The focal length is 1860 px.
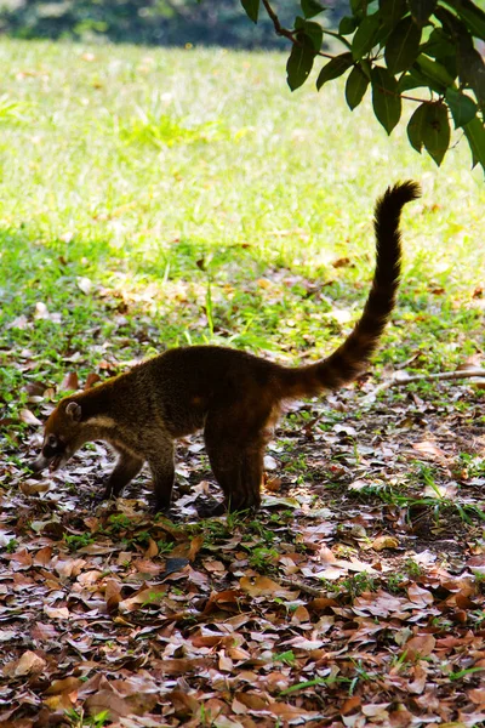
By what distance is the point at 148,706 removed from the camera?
6051mm

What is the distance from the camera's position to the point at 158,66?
27.8 meters

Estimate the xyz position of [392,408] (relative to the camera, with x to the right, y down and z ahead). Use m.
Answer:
(0.93, 0.27, 11.55)

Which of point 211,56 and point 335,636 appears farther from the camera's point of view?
point 211,56

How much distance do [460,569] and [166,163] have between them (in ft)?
40.5

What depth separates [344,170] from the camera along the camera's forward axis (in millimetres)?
19234

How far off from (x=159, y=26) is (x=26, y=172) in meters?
21.9

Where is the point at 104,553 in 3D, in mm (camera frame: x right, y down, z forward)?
(-615, 848, 8320)

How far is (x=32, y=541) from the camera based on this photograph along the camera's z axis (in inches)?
337

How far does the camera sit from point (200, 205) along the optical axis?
56.6ft

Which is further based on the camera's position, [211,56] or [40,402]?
[211,56]

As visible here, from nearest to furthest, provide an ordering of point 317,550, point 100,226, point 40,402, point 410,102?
point 317,550 → point 40,402 → point 100,226 → point 410,102

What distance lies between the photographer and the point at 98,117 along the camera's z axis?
22641 mm

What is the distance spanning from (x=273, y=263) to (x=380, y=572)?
7.58 metres

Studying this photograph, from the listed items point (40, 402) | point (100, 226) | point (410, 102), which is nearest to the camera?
point (40, 402)

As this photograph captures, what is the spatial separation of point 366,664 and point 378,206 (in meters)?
2.01

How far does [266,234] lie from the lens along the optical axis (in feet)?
52.5

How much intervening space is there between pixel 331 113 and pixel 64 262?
946 cm

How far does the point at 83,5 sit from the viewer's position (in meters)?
39.0

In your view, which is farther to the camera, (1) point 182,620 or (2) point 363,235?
(2) point 363,235

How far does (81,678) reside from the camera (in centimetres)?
636

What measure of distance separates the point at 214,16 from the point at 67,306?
2672cm

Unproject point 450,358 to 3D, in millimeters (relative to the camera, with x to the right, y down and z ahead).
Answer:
(1404, -37, 12570)
